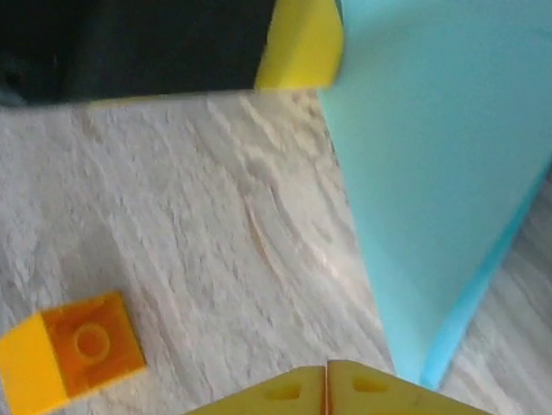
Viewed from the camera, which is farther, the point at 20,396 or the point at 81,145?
the point at 81,145

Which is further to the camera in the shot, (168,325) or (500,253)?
(168,325)

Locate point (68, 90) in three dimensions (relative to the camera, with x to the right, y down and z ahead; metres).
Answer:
(-0.036, -0.021, 0.093)

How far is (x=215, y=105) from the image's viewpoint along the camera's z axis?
16.6 cm

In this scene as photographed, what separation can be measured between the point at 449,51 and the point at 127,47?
0.242 ft

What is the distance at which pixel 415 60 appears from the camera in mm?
124

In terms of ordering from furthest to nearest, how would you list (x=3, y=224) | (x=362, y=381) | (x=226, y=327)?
(x=3, y=224), (x=226, y=327), (x=362, y=381)

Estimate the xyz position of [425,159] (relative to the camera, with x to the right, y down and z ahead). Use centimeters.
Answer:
(3.7, -1.2, 12.4)

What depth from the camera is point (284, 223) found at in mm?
153

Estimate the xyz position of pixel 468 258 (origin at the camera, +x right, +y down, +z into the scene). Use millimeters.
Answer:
(47, 12, 120)

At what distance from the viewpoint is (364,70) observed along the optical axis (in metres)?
0.133

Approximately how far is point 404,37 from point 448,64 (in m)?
0.014

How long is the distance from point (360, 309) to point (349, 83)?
2.43 inches

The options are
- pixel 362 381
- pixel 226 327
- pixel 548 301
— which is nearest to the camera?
pixel 362 381

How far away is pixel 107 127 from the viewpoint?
19.9cm

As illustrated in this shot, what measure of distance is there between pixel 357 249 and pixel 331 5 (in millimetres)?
63

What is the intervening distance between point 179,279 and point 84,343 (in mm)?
40

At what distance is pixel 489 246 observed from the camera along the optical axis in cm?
11.7

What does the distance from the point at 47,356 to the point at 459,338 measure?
0.132m

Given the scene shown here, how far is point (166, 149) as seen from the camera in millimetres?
181

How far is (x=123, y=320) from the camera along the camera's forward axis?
0.650ft

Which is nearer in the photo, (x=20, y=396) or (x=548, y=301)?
(x=548, y=301)

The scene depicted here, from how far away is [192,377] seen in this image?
0.181m
